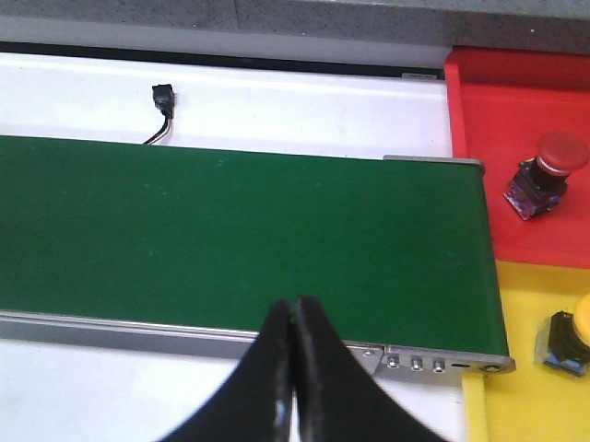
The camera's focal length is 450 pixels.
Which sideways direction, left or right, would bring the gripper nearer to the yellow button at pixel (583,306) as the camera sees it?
Right.
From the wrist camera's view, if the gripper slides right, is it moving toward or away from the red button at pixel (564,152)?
Toward.
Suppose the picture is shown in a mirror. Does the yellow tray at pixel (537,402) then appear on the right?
No.
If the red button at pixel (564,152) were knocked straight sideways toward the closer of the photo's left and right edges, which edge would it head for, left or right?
Right.
